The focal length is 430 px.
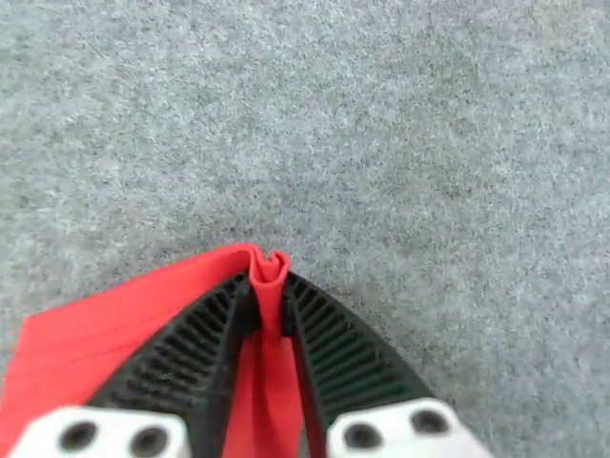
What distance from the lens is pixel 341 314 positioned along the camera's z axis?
11.1 centimetres

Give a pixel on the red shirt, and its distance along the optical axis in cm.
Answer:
(87,354), 14.2 cm

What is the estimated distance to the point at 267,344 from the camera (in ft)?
0.450

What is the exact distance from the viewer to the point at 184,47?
175 mm

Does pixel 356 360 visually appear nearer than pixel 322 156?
Yes

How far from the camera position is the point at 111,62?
0.169m

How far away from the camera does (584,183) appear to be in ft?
0.630

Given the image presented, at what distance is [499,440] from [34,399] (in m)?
0.164

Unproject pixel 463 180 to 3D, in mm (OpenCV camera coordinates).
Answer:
(69, -18, 183)

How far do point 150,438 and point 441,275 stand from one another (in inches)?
5.18

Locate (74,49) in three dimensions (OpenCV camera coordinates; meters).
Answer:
(-0.087, -0.067, 0.168)

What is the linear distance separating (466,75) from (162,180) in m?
0.138

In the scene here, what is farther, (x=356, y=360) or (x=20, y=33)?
(x=20, y=33)

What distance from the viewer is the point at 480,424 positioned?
16.5 cm

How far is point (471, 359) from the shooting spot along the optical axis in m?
0.170

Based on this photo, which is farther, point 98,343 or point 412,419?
point 98,343

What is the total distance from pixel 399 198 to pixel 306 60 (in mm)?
70

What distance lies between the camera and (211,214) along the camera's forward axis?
165mm
